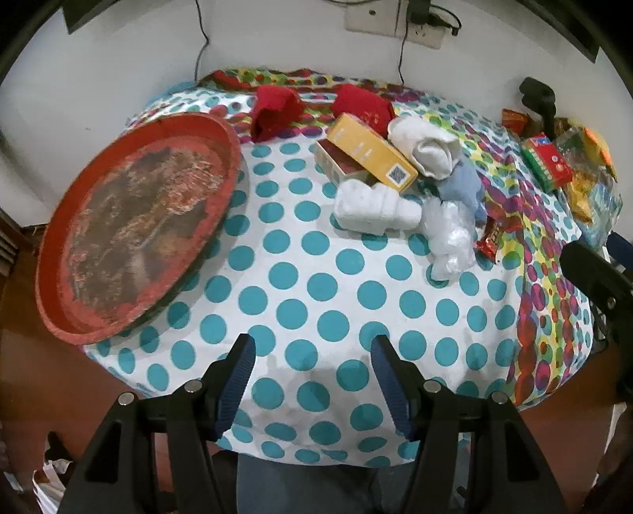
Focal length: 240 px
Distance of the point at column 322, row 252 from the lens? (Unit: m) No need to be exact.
~0.21 m
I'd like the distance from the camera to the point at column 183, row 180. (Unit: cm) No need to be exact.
~24 cm
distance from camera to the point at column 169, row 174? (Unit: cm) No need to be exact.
~25 cm
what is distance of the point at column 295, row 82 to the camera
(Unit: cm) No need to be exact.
~34 cm
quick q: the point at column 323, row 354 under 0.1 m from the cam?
no
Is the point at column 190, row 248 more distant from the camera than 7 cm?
yes
